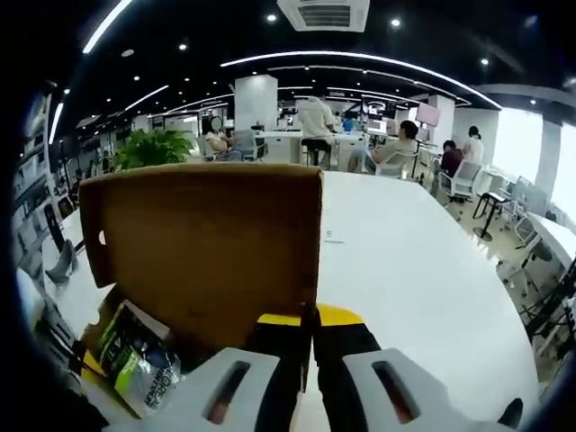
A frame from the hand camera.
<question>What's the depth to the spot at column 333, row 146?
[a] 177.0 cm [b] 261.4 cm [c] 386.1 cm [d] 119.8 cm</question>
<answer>[b] 261.4 cm</answer>
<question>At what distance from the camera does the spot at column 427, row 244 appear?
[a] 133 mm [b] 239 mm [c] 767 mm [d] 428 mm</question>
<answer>[d] 428 mm</answer>
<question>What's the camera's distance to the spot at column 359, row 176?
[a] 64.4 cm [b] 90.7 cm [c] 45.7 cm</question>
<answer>[b] 90.7 cm</answer>
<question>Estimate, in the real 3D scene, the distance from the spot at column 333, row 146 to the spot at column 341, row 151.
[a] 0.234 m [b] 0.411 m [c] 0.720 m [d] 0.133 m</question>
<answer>[a] 0.234 m</answer>
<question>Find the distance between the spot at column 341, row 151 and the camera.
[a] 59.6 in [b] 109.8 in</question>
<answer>[b] 109.8 in</answer>
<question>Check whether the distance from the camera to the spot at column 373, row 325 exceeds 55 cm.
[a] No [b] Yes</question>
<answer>[a] No</answer>
